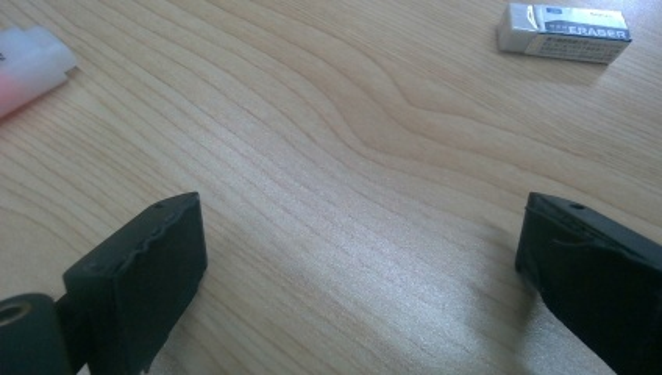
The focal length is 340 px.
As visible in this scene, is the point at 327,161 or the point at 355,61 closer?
the point at 327,161

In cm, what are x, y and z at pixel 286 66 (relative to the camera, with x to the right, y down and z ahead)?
(-1.7, -4.8, 13.4)

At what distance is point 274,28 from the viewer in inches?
5.66

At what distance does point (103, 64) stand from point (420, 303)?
5.79 inches

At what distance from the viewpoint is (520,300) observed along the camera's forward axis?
93 millimetres

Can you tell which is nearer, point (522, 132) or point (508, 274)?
point (508, 274)

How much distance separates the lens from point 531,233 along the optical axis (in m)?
0.079

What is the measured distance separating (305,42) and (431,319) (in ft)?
0.371

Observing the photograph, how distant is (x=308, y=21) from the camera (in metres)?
0.146

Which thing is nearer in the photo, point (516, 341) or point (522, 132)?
point (516, 341)

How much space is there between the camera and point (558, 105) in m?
0.124

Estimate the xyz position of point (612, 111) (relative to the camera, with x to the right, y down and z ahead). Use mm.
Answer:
(103, -27, 123)

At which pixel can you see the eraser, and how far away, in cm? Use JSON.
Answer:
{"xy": [564, 32], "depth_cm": 12.6}

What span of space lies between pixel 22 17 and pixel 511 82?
20.7cm

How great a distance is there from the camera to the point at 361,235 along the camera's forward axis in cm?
10.2

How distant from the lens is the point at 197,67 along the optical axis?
0.438 feet

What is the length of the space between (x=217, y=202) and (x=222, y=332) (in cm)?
3.8

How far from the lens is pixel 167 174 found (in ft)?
0.366
